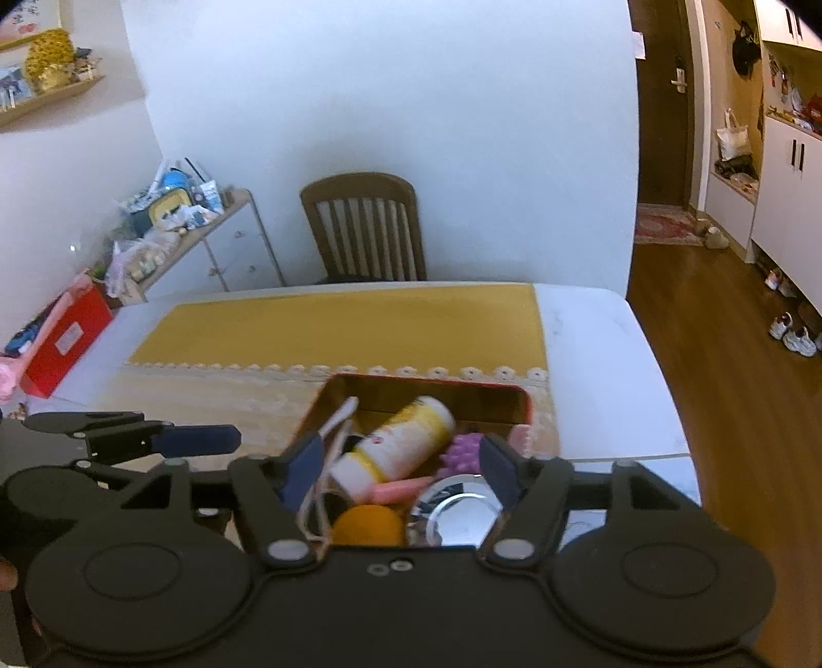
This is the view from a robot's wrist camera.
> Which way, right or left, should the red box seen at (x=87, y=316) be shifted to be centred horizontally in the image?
right
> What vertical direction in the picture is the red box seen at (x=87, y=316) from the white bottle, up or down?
up
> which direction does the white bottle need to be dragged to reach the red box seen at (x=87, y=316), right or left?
left
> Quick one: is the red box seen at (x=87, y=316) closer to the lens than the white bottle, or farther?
farther
